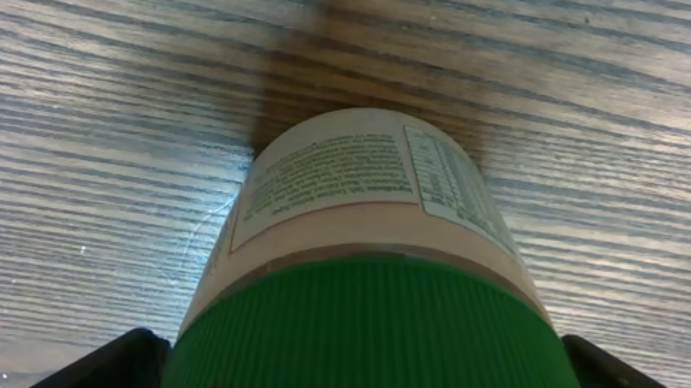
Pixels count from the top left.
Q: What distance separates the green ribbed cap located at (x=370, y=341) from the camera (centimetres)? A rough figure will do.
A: Its depth is about 6 centimetres.
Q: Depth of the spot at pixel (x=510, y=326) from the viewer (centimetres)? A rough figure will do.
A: It's about 7 centimetres away.
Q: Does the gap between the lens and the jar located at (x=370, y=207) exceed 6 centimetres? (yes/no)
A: Yes.
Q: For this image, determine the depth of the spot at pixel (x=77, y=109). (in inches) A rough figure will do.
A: The spot at pixel (x=77, y=109) sits about 5 inches away.
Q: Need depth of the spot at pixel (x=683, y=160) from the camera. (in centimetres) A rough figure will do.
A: It's 12 centimetres away.
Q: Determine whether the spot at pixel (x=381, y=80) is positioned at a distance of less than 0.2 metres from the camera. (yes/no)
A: Yes.
